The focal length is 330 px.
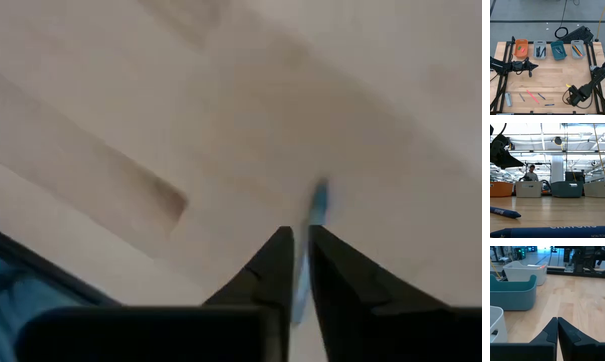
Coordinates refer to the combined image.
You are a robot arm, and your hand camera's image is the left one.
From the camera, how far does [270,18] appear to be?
140 millimetres

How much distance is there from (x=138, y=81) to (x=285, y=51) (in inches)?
2.80

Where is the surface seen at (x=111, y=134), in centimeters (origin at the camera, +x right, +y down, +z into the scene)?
(-6.6, -2.4, 17.2)

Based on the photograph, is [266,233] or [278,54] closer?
[278,54]

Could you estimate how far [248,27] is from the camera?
0.143 metres

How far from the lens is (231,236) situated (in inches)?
7.10

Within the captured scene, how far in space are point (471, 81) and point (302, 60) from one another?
0.074 metres

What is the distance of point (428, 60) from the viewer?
0.133 meters

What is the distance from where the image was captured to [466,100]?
135mm

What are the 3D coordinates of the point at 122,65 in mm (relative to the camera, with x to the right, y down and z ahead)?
(-56, -55, 159)

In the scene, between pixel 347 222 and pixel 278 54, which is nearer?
pixel 278 54

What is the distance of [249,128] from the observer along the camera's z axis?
0.518 ft

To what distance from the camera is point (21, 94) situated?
0.569 feet

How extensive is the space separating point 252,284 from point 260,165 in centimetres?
10.3

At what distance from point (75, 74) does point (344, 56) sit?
0.421ft

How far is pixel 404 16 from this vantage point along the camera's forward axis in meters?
0.130

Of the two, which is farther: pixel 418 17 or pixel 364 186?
pixel 364 186

